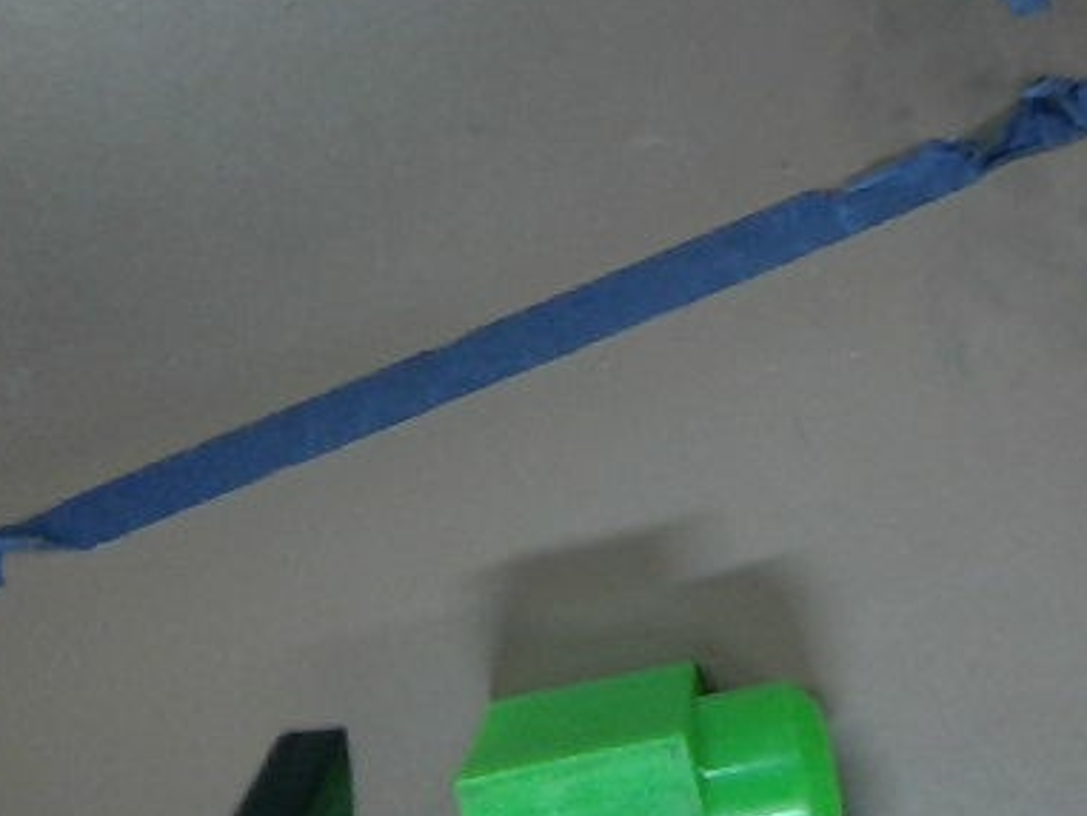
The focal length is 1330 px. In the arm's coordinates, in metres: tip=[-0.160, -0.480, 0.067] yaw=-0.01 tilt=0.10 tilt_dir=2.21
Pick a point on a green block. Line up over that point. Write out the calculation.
Green block: pixel (649, 814)
Going straight down, the gripper lands at: (745, 592)
Error right in the image ≈ -0.015 m
Error up in the image ≈ -0.026 m
Image right, in the arm's axes = (cos(yaw), sin(yaw)) = (cos(-0.01), sin(-0.01)) = (1.000, -0.010)
Image up, in the arm's axes = (-sin(yaw), cos(yaw)) = (0.010, 1.000)
Move = error right × image right + error up × image up = -0.015 × (1.000, -0.010) + (-0.026) × (0.010, 1.000) = (-0.015, -0.026) m
Target = tip + move = (-0.160, -0.480) + (-0.015, -0.026) = (-0.175, -0.506) m
Length of the move = √((-0.015)² + (-0.026)²) = 0.030 m
Lined up to begin with (within 0.02 m)? 0.030 ≥ 0.02, so no
